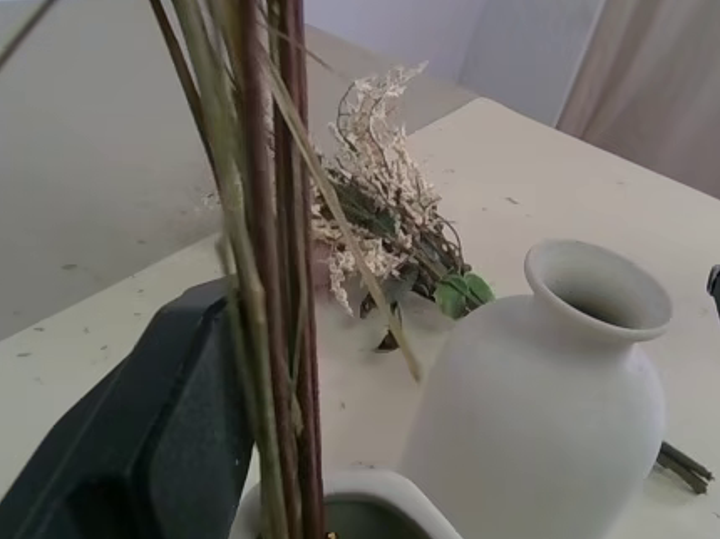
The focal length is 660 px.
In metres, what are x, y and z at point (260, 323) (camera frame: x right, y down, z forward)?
(-0.012, 0.007, 0.083)

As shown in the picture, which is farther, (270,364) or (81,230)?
(81,230)

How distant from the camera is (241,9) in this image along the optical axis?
0.073 metres

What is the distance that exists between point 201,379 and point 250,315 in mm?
11

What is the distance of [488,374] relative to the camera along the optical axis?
0.199 m

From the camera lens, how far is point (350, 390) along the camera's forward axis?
33.4cm

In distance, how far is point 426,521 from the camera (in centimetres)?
11.2

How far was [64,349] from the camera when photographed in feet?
1.046

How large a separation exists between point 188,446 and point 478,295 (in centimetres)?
31.0

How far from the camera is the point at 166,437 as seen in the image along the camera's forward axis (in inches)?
2.63

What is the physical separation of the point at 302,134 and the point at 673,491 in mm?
319

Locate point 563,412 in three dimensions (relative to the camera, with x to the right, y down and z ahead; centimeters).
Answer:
(5.9, 4.1, 18.7)

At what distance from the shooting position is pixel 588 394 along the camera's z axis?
18.7cm

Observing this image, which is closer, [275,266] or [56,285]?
[275,266]

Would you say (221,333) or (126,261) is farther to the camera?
(126,261)

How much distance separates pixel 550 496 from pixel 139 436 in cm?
16.1

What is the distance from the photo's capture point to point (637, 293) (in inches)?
8.10

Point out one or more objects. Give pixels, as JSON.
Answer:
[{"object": "stems", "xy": [275, 256]}]
